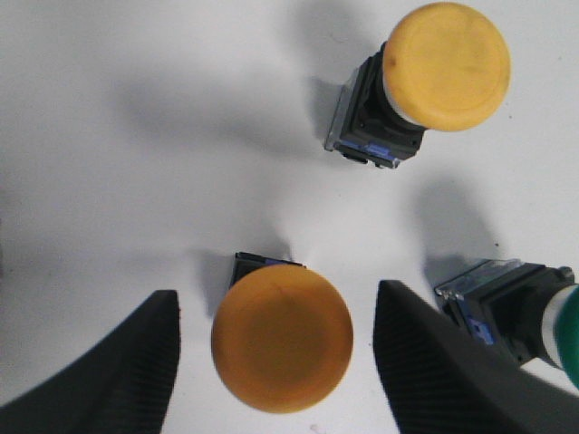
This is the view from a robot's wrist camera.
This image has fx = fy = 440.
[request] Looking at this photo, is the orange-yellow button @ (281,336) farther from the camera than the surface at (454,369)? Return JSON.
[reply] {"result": true}
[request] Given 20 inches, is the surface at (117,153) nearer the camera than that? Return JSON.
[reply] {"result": true}
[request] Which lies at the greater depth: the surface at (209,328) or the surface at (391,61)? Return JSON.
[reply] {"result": "surface at (209,328)"}
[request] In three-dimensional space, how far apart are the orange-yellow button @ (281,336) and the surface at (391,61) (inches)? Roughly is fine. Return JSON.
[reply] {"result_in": 3}
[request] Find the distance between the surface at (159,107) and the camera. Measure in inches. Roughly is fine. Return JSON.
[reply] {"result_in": 8}
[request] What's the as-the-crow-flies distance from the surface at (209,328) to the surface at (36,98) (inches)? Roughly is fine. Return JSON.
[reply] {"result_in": 5}
